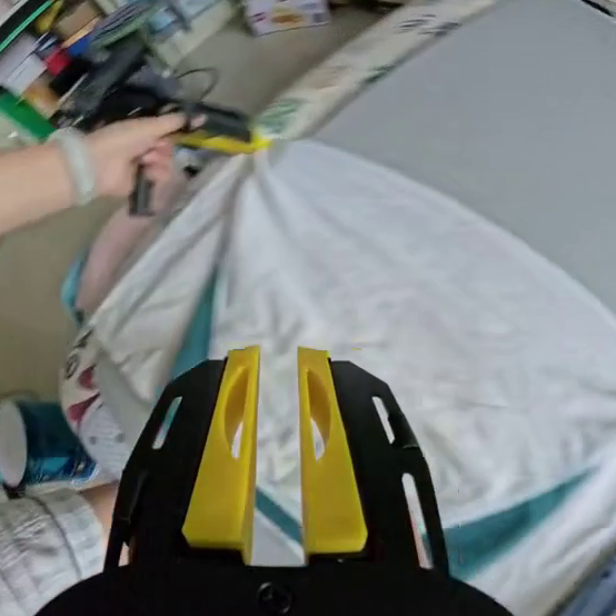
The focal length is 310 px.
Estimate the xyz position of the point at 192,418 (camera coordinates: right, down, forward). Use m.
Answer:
(-0.032, 0.030, 0.080)

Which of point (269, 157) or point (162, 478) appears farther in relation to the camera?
point (269, 157)

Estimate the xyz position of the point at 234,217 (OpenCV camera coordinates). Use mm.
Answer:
(-78, -99, 330)

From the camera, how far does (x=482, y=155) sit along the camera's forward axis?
297 mm

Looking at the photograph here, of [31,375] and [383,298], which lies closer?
[383,298]

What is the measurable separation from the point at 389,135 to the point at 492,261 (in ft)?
0.593

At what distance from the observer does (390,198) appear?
0.300m

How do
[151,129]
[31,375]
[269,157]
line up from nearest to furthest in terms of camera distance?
[151,129]
[269,157]
[31,375]

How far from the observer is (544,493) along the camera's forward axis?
18.9 cm

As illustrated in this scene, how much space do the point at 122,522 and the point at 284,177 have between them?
34.6 centimetres

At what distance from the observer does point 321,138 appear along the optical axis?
13.64 inches

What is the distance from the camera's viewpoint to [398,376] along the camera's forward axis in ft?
0.805

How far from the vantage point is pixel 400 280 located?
272mm

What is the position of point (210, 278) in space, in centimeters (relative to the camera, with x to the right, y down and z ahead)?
(-9.8, -3.2, 31.1)

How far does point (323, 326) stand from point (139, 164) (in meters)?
0.240

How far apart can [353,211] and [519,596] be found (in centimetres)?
39.4

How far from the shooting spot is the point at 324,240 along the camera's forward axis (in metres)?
0.301

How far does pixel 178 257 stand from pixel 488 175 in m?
0.342

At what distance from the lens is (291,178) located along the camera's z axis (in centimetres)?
33.5

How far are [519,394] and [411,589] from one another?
0.237 meters

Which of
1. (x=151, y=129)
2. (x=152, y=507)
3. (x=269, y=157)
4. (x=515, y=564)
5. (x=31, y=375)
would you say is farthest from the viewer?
(x=31, y=375)

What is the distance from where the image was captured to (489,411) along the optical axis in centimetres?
22.0
